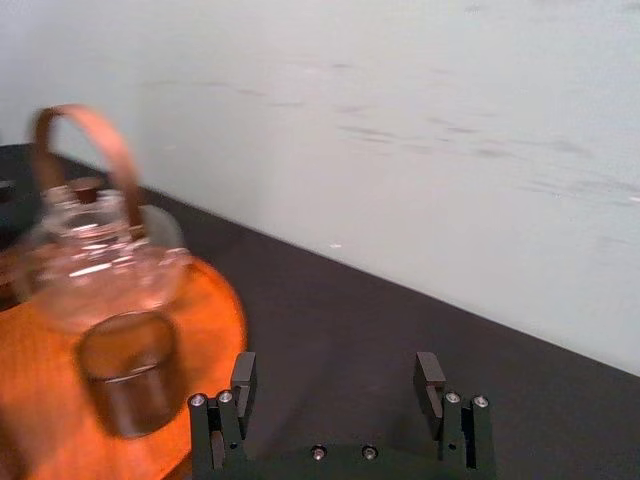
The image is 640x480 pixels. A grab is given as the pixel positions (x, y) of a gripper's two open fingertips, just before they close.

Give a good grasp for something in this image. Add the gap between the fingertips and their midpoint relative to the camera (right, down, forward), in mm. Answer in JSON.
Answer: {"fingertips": [[65, 394], [196, 351]], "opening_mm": 86, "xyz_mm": [-133, 89, 279]}

